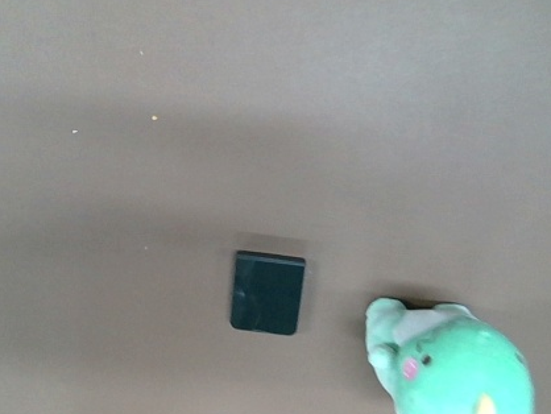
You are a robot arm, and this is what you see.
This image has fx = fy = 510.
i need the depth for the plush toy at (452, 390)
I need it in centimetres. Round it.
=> 36 centimeters
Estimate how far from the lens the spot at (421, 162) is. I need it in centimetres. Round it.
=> 49 centimeters
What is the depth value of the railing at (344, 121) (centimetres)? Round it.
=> not found
